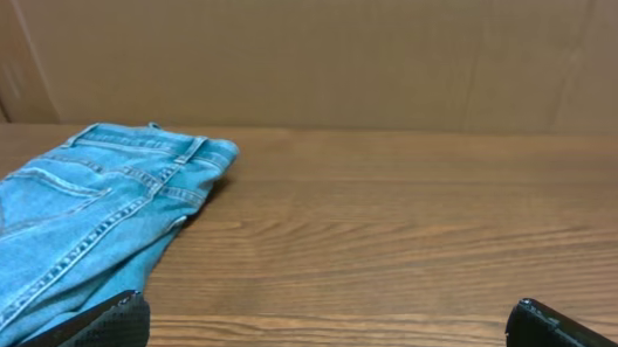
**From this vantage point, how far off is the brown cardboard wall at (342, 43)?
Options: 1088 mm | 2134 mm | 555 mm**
555 mm

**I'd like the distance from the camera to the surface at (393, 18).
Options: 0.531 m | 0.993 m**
0.531 m

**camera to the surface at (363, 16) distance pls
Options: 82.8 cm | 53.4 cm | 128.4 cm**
53.4 cm

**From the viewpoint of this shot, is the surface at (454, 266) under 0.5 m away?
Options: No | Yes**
Yes

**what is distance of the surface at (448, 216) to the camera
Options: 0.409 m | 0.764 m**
0.409 m

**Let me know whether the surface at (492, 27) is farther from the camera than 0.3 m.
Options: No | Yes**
Yes

